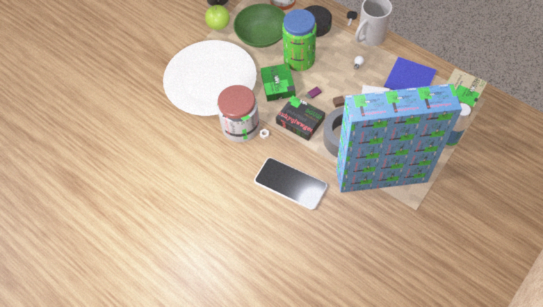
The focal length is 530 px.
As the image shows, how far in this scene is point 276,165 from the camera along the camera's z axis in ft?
3.90

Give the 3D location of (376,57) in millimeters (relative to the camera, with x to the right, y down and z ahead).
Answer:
(261, -240, 1332)

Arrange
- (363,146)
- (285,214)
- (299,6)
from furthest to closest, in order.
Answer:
(299,6) > (285,214) > (363,146)

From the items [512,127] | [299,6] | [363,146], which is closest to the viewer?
[363,146]

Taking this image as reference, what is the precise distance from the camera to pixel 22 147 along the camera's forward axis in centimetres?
125.3

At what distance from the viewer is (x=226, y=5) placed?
143.4 centimetres

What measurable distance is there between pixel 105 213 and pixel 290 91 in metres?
0.50

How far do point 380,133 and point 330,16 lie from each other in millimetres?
515

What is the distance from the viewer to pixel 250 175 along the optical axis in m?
1.19

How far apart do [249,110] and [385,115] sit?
333 mm

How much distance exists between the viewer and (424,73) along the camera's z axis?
4.253ft

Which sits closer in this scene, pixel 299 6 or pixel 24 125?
pixel 24 125

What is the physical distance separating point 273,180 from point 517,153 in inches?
21.38

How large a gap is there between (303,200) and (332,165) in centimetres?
10.9

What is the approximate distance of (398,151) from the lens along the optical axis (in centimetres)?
102.0

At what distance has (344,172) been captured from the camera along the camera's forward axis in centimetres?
107.2

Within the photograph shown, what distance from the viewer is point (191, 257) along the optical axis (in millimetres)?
1103

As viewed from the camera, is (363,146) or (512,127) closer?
(363,146)

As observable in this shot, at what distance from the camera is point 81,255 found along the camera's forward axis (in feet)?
3.66

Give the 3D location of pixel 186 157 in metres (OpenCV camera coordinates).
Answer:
(-0.193, 0.009, 1.219)

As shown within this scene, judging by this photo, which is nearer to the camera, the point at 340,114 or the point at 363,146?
the point at 363,146

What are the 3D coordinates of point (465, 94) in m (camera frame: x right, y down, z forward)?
(0.428, -0.131, 1.181)

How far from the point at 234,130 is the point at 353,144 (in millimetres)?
311
